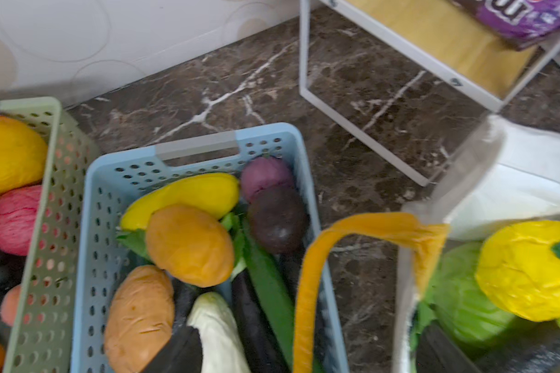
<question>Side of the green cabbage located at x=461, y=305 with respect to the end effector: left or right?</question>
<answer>Right</answer>
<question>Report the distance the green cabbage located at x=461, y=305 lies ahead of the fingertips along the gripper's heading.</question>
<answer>4.8 in</answer>
